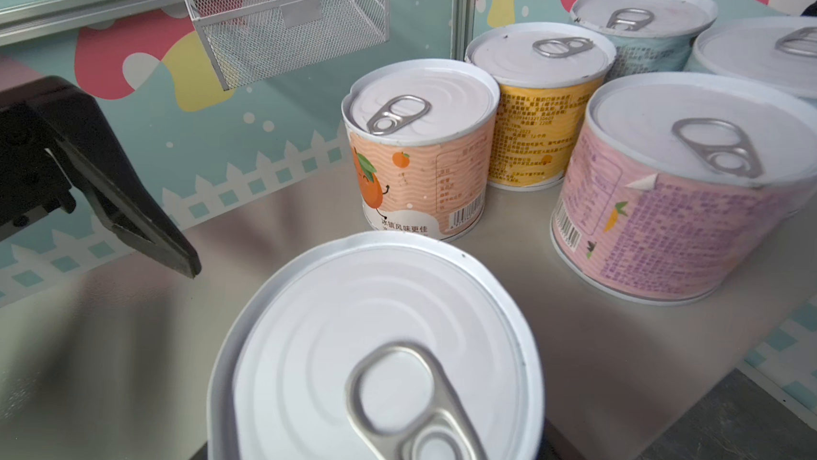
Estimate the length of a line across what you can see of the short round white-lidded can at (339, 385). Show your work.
Actual size ~ 7.3 cm
Edge pixels: (209, 385), (542, 385)
Size in pixels = 542 - 209 = 333 px
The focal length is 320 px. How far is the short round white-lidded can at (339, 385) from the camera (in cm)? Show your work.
Depth = focal length * actual size / size in pixels = 320 * 7.3 / 333 = 7.0 cm
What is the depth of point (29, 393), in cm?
14.6
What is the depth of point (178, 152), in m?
0.575
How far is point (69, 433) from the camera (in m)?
0.133
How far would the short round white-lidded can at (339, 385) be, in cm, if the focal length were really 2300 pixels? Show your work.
Depth = focal length * actual size / size in pixels = 2300 * 7.3 / 333 = 50.4 cm
